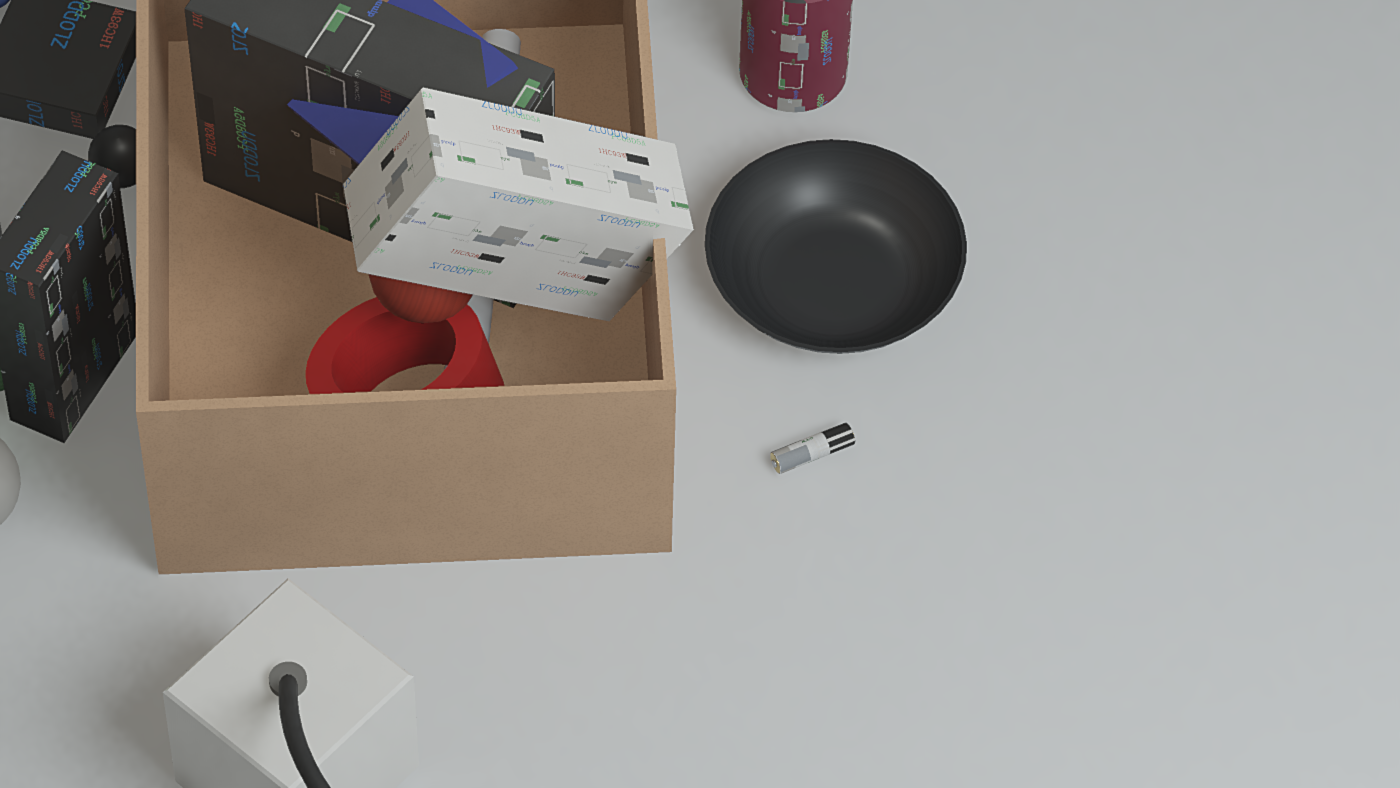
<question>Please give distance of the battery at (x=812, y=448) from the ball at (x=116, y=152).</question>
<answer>0.47 m</answer>
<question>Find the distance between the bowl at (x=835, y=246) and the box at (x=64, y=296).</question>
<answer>0.48 m</answer>
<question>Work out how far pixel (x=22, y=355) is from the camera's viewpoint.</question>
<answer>2.77 m</answer>
